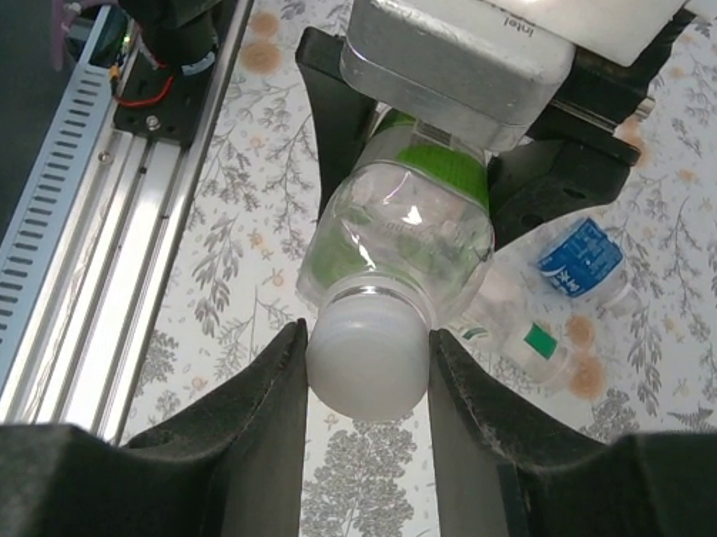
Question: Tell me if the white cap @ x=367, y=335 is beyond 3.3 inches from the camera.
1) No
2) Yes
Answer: 2

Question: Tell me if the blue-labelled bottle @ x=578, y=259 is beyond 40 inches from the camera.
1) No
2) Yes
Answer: 1

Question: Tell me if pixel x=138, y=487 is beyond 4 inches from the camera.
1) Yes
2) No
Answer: 2

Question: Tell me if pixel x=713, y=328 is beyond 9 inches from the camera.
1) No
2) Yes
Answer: 2

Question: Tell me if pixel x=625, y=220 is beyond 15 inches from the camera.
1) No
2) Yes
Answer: 2

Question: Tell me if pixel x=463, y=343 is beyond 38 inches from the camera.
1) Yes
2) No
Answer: 2

